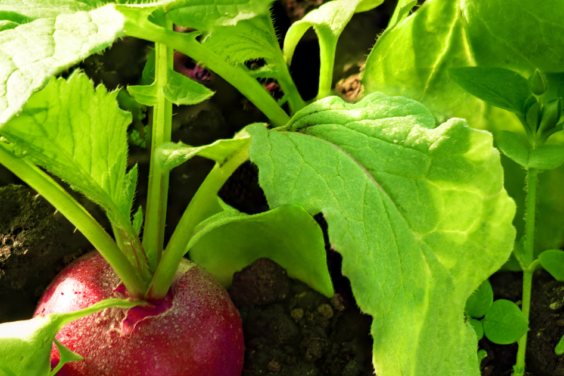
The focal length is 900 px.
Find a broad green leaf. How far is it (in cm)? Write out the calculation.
Location: (80, 142)
Endpoints: (39, 92), (130, 229)
Size in pixels = sqrt((130 - 39)**2 + (229 - 92)**2) = 164 px
True size ~ 2.9 cm
Depth = focal length * true size / size in pixels = 900 * 2.9 / 164 = 15.9 cm
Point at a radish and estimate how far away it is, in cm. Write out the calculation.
Location: (143, 356)
Endpoints: (55, 346), (242, 369)
Size in pixels = sqrt((242 - 55)**2 + (369 - 346)**2) = 188 px
True size ~ 3.6 cm
Depth = focal length * true size / size in pixels = 900 * 3.6 / 188 = 17.2 cm
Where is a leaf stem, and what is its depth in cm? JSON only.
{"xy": [68, 211], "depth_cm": 17.0}
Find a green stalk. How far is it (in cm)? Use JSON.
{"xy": [527, 274], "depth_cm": 18.0}
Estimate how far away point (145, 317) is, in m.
0.170
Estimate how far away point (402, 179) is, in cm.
15.0
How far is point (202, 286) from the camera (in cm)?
17.8
